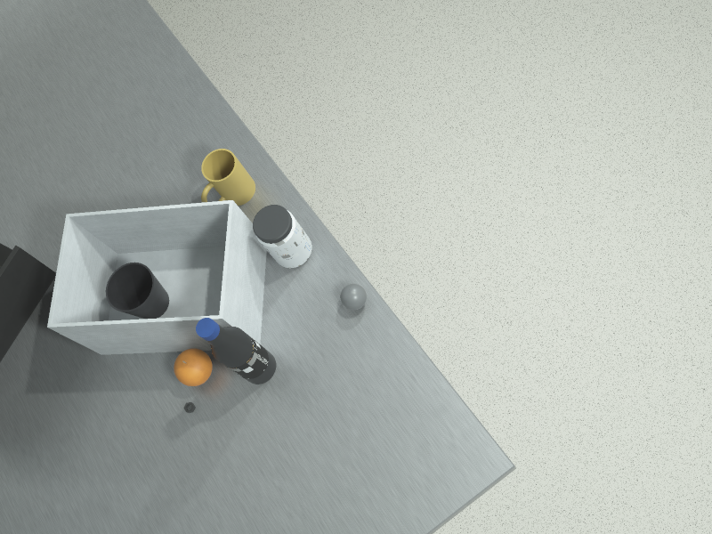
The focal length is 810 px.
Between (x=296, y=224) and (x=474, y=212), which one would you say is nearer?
(x=296, y=224)

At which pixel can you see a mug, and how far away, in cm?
(230, 185), 143.5 cm

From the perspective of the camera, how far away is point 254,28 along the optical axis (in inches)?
102.21

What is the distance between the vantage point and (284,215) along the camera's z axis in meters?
1.329

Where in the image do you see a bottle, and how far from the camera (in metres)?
[238,351], 1.231 metres

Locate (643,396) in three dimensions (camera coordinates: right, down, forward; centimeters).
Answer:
(67.9, 30.6, 192.1)

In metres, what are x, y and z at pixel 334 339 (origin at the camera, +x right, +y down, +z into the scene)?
(-0.037, 0.122, 1.365)

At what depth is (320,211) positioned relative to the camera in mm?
2301

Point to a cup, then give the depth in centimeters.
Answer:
(135, 292), 146.1 centimeters

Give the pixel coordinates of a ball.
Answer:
(353,296)

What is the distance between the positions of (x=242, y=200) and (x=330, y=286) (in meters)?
0.242

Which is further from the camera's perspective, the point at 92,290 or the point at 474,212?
the point at 474,212

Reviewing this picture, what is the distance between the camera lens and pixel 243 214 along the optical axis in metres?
1.351

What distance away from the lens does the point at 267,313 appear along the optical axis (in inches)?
55.53

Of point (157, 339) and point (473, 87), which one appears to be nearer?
point (157, 339)

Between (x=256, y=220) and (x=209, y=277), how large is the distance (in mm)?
183

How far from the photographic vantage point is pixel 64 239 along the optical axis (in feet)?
4.451

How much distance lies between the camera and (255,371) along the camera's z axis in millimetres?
1308

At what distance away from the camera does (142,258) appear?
1506mm

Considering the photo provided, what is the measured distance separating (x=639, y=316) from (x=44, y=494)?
139.2 cm

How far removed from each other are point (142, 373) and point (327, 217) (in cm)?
96.9
